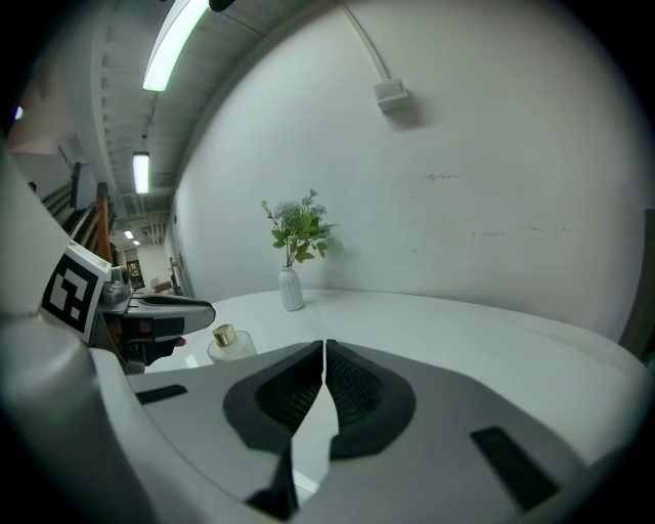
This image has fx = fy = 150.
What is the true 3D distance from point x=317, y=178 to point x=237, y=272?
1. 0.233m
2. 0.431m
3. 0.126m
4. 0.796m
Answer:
4.
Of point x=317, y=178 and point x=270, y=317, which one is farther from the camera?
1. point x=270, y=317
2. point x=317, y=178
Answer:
2.
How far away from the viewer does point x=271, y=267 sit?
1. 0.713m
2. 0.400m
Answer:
1.
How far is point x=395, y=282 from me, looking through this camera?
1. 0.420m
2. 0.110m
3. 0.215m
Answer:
1.
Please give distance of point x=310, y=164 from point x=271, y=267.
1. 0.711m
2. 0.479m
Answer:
2.
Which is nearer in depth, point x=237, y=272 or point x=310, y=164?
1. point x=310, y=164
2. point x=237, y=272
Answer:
1.
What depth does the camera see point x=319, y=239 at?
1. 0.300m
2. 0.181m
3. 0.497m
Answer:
3.
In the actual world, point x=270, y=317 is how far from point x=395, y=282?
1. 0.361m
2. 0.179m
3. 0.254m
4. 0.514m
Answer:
1.
